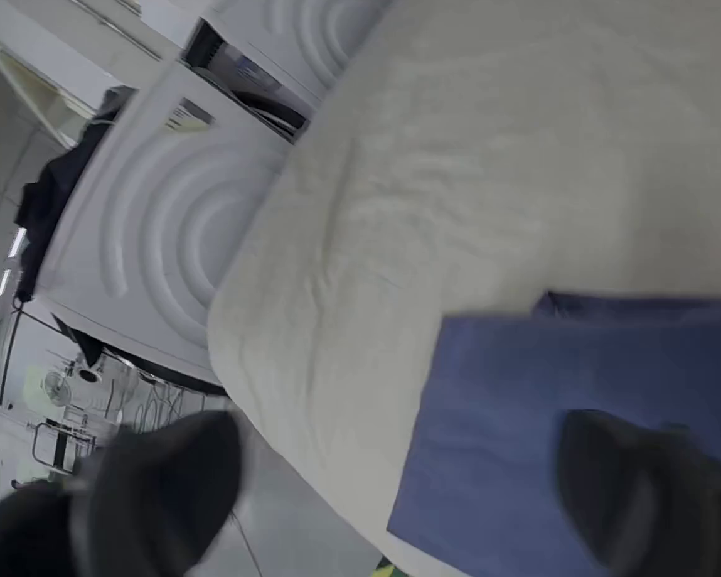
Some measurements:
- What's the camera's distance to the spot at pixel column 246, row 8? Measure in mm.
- 607 millimetres.
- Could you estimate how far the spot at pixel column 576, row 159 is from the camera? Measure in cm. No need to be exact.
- 21 centimetres.
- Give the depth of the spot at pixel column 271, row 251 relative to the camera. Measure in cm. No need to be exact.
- 51 centimetres.
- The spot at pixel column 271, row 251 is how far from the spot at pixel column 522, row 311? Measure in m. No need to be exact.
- 0.39 metres.
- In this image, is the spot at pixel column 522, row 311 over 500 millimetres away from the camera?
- No.
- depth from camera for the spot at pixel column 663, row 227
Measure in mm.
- 153 millimetres.
